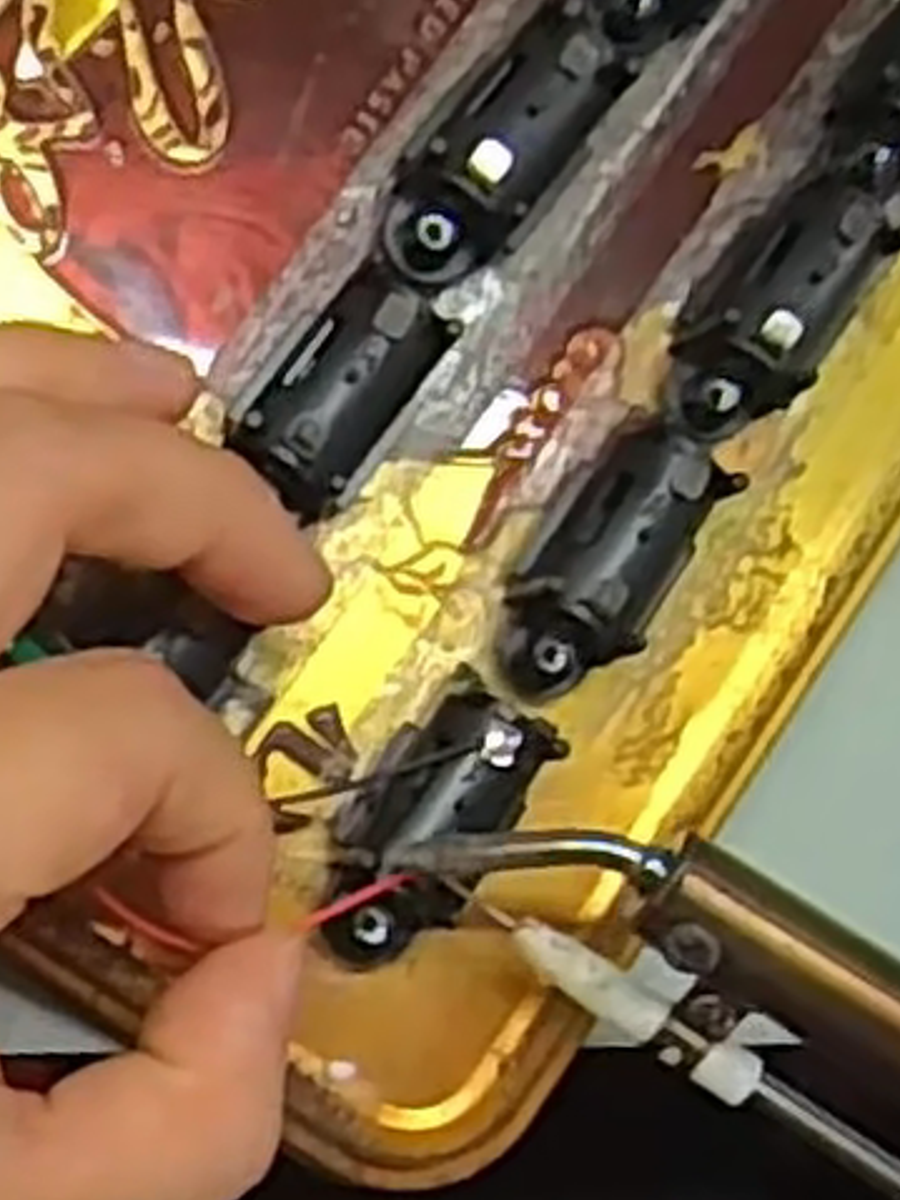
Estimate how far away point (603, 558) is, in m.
0.209
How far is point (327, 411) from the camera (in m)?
0.204
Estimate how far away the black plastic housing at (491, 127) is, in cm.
21.5
